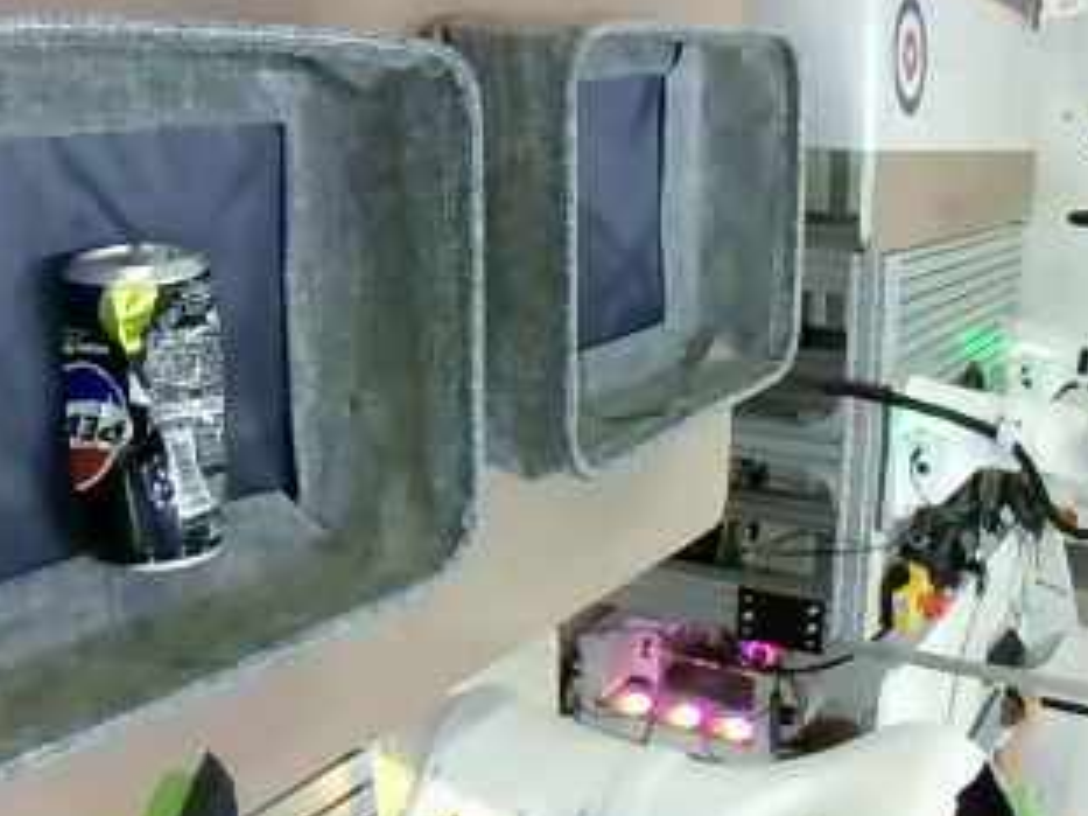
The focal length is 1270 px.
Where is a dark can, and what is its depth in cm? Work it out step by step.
Pixel: (141, 330)
Edges: (138, 243), (148, 565)
Span in pixels = √((148 - 138)² + (565 - 243)²) = 322 px
Physical span ≈ 11.4 cm
Depth = focal length · physical span / span in pixels = 1270 · 11.4 / 322 = 45.0 cm
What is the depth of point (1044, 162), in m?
2.97
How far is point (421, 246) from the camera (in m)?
0.53
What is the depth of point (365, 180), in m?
0.53
